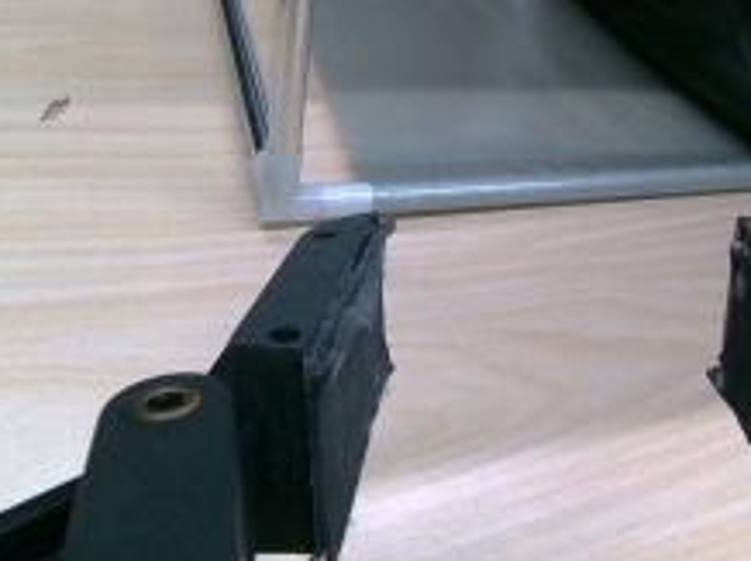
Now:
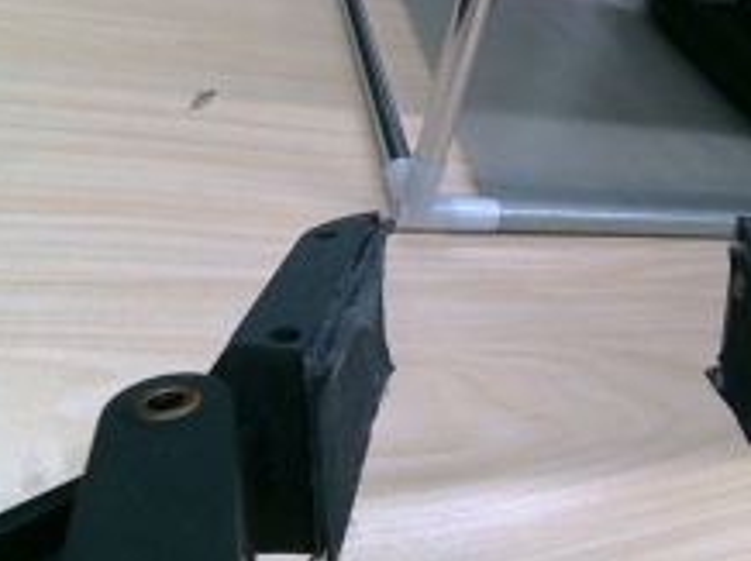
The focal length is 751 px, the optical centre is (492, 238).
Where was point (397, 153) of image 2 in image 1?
[262, 145]
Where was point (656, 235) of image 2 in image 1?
[548, 204]
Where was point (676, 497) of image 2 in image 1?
[557, 478]
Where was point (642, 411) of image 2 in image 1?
[524, 391]
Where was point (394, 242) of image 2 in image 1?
[261, 240]
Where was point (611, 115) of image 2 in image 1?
[504, 83]
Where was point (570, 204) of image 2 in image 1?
[450, 182]
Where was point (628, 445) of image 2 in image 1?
[507, 429]
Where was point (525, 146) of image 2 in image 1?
[408, 124]
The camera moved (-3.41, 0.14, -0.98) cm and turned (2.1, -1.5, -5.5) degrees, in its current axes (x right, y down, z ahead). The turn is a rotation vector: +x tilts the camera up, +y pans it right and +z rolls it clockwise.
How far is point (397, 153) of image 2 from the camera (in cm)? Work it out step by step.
Match in image 1: (262, 145)
Lens distortion: small
With the camera's turn undone = (262, 145) rotated by (-2.1, 1.5, 5.5) degrees = (293, 153)
Disparity in x = 293 - 397 = -104 px
Pixels from centre = 293 - 492 = -199 px
Depth = (focal length * move right - pixels from centre * move ahead) / disparity = (751 * (-3.41) - (-199) * (-0.98)) / (-104) = (-2560.91 - 195.02) / (-104) = -2755.93 / (-104) = 26.5 cm
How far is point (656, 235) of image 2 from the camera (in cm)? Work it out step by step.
Match in image 1: (548, 204)
Lens distortion: small
With the camera's turn undone = (548, 204) rotated by (-2.1, 1.5, 5.5) degrees = (569, 238)
Disparity in x = 569 - 656 = -87 px
Pixels from centre = 569 - 492 = 77 px
Depth = (focal length * move right - pixels from centre * move ahead) / disparity = (751 * (-3.41) - 77 * (-0.98)) / (-87) = (-2560.91 - (-75.46)) / (-87) = -2485.45 / (-87) = 28.6 cm
